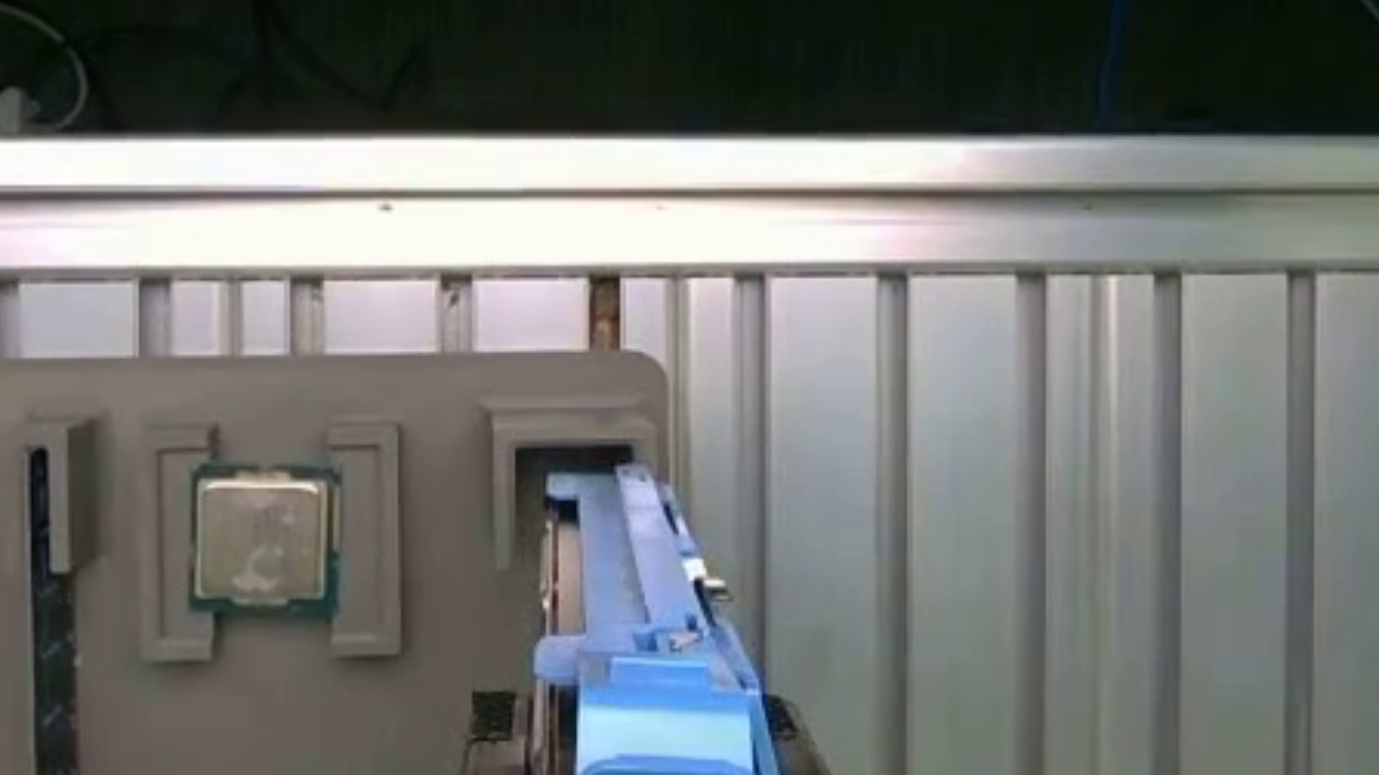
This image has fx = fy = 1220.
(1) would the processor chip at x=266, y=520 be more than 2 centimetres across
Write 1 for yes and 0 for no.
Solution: 1
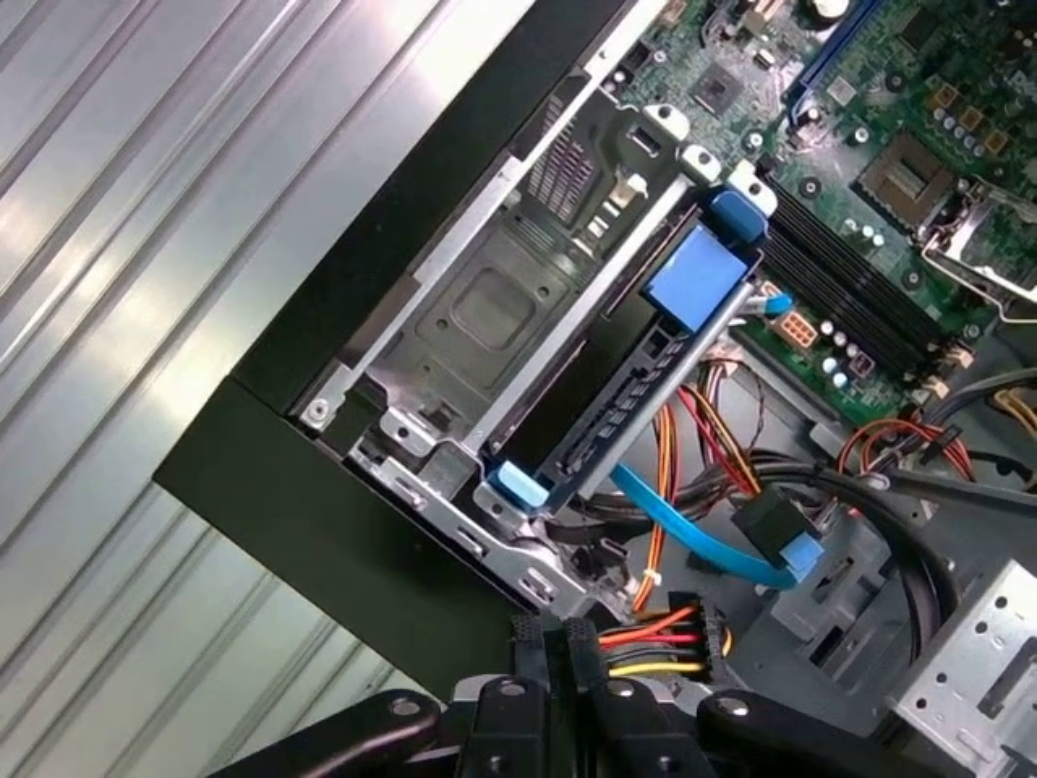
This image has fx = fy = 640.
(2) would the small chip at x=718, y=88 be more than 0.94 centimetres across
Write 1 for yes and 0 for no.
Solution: 1
